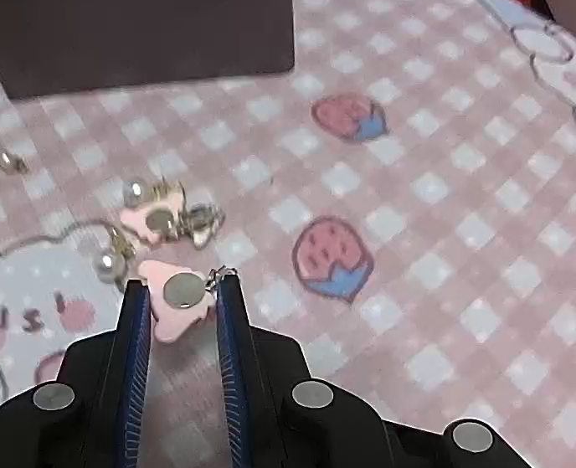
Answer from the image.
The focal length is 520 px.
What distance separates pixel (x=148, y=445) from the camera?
roughly 141 millimetres

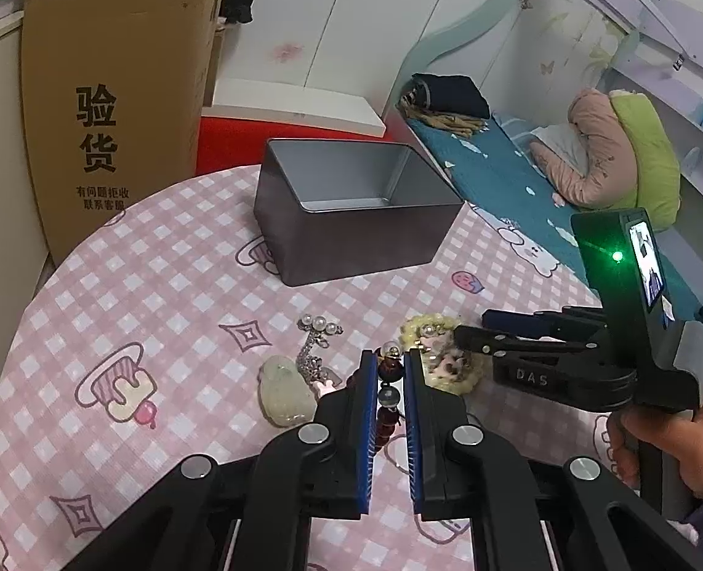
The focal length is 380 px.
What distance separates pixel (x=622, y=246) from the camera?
roughly 146 millimetres

